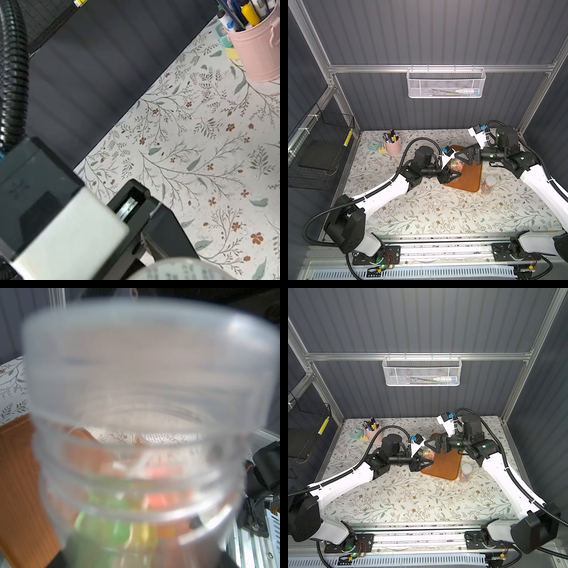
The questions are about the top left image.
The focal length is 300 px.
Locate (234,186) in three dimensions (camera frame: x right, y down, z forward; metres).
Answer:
(0.152, 0.069, 0.464)

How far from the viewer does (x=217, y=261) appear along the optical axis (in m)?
0.418

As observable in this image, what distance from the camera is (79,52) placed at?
2.354 feet

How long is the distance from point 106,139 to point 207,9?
0.428 m

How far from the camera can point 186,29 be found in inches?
31.57

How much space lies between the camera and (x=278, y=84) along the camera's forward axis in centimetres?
51.5

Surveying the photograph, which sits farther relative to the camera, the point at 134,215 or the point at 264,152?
the point at 264,152

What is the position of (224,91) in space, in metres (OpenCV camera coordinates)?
(0.173, -0.092, 0.591)

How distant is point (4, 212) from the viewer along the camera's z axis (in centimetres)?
9.4

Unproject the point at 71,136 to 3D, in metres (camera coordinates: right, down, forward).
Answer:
(-0.172, -0.008, 0.793)

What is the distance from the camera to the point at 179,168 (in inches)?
22.01

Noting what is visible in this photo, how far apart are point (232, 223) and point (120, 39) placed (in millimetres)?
498

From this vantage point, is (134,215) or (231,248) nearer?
(134,215)

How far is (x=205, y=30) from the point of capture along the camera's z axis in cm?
74.4

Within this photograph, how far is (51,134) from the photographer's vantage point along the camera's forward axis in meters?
0.770

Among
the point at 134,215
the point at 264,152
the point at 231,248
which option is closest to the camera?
the point at 134,215

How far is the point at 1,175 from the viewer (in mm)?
98

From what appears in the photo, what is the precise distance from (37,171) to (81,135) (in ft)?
2.341

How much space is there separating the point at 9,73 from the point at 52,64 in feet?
1.972

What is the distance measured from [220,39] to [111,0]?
0.262 m

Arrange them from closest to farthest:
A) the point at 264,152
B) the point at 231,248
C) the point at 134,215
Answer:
1. the point at 134,215
2. the point at 231,248
3. the point at 264,152

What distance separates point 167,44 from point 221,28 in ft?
0.573
